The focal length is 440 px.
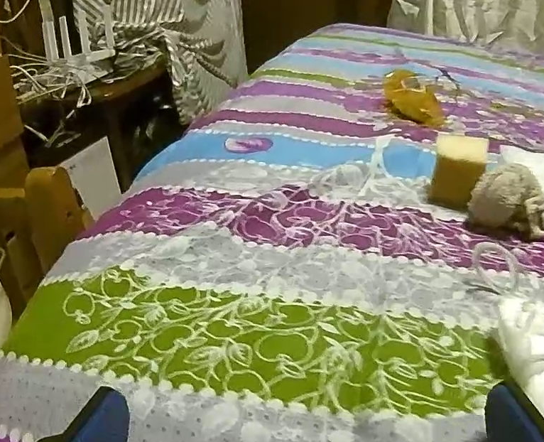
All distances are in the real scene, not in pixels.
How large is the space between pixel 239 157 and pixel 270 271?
0.543ft

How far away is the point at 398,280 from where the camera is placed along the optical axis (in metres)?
0.222

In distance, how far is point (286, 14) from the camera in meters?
2.483

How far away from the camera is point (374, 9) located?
6.422 ft

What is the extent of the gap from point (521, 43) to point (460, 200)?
5.034ft

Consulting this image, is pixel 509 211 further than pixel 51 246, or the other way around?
pixel 51 246

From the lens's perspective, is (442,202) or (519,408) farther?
(442,202)

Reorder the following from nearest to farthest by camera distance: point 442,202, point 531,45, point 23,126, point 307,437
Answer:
point 307,437, point 442,202, point 23,126, point 531,45

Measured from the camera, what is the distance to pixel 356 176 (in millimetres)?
331

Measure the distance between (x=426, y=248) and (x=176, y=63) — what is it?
3.899 feet

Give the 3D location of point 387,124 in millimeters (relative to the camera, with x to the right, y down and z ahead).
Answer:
(123, -107, 452)

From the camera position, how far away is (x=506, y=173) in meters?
0.253

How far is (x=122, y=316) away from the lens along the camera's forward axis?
193 millimetres

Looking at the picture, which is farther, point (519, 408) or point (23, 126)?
point (23, 126)

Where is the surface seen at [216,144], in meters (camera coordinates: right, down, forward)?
(-0.052, -0.071, 0.397)

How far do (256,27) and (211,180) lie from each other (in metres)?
2.519

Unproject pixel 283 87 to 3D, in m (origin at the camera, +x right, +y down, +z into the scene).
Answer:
(0.014, -0.181, 0.569)

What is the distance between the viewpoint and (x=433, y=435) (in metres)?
0.128

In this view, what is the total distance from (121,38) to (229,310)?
1300 mm

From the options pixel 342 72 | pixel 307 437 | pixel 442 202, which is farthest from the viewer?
pixel 342 72

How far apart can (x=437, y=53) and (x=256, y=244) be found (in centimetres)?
85.0

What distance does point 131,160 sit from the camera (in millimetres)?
1189

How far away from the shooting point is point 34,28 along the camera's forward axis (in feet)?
3.792
